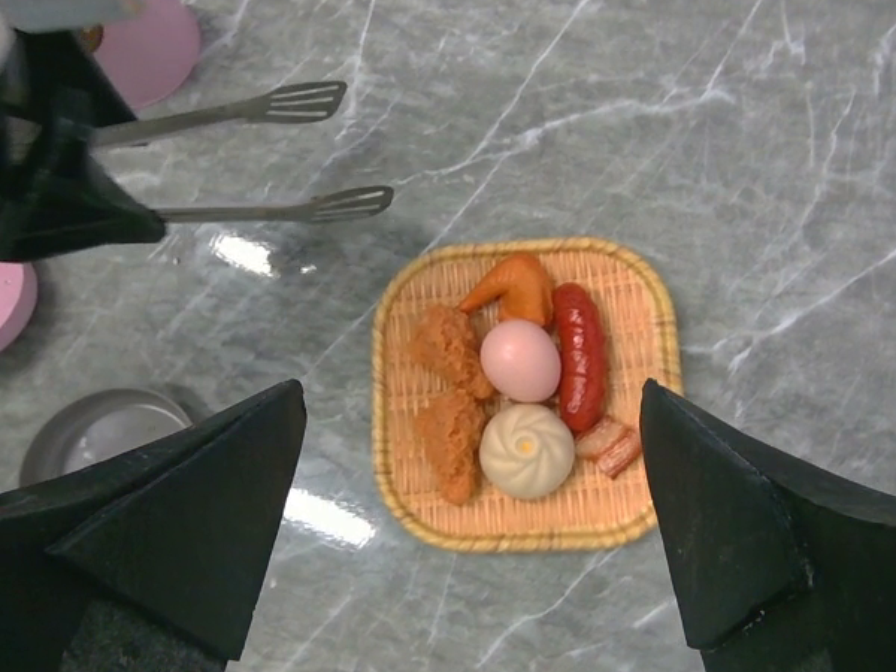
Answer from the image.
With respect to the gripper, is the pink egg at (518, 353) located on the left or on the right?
Going by the photo, right.
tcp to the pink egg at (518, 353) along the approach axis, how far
13.6 cm more.
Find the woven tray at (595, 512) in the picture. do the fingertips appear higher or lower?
In the picture, the fingertips appear higher than the woven tray at (595, 512).
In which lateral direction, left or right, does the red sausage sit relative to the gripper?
That's right.
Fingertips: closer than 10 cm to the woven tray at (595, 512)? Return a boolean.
False
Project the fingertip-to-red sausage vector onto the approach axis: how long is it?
12.2 cm.
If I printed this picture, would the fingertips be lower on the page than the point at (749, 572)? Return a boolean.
False.
